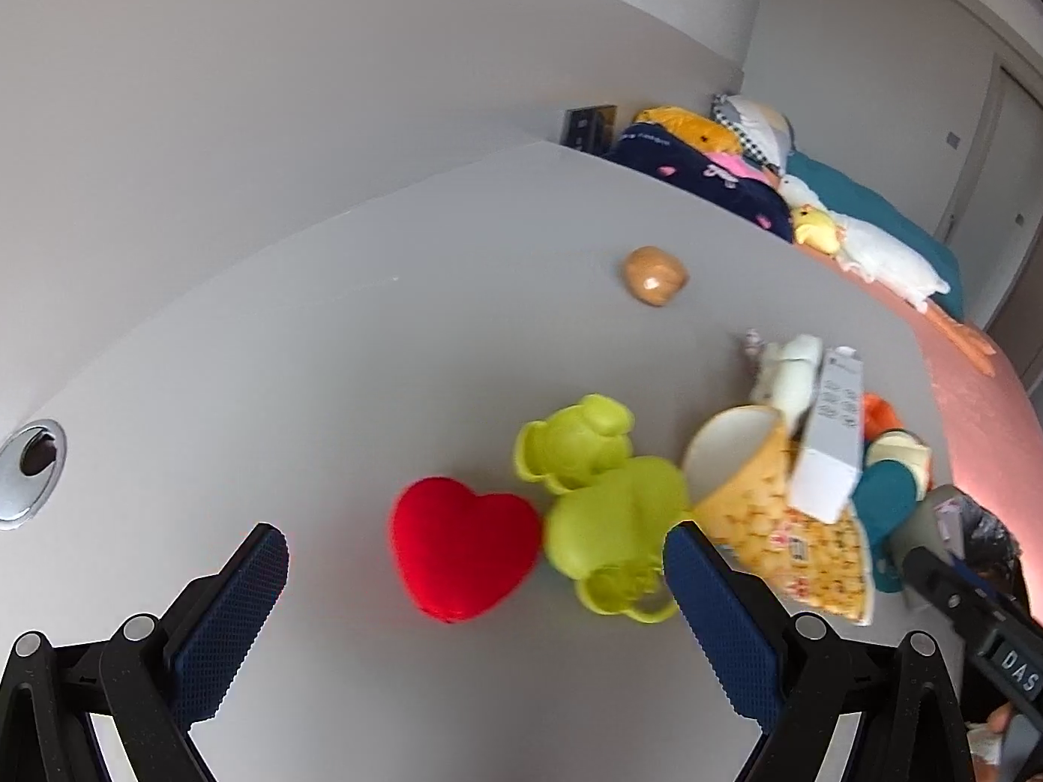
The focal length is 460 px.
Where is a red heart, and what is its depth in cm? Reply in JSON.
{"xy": [465, 550], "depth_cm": 13.3}
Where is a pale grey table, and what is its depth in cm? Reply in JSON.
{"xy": [326, 352], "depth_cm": 21.3}
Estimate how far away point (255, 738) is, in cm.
10.3
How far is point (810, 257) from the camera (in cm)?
38.2
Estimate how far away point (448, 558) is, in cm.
13.1
